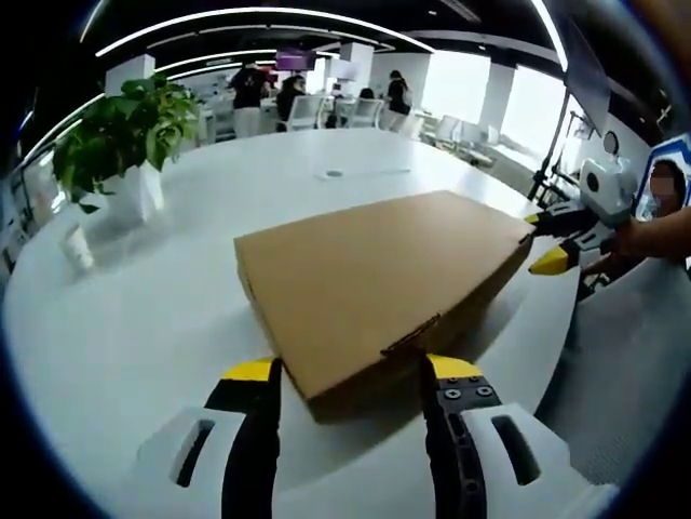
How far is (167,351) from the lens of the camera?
17.1 cm

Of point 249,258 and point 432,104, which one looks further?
point 432,104

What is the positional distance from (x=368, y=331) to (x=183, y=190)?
572 millimetres

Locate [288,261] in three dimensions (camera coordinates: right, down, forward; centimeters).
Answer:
(-4.3, 0.1, 15.0)

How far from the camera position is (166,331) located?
7.39 inches

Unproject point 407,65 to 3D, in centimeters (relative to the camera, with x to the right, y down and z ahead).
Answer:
(140.6, -500.8, 421.4)

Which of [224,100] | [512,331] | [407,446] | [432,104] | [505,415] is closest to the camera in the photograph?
[505,415]

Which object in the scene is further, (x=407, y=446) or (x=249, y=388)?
(x=407, y=446)

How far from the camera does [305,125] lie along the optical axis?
236.6cm

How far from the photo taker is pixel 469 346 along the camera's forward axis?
0.23m

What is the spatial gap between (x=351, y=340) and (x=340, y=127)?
365.3 centimetres

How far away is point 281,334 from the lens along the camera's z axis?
10.4 centimetres

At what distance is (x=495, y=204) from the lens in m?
0.56

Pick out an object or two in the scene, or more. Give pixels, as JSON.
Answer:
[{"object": "big round white table", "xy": [140, 314]}, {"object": "white pot", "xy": [136, 196]}, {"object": "small white cup", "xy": [76, 247]}]

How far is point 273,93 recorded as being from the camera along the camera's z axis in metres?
3.50

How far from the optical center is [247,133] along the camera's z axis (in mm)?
2194

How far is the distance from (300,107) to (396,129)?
1.72 metres

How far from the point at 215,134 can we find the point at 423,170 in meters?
2.79
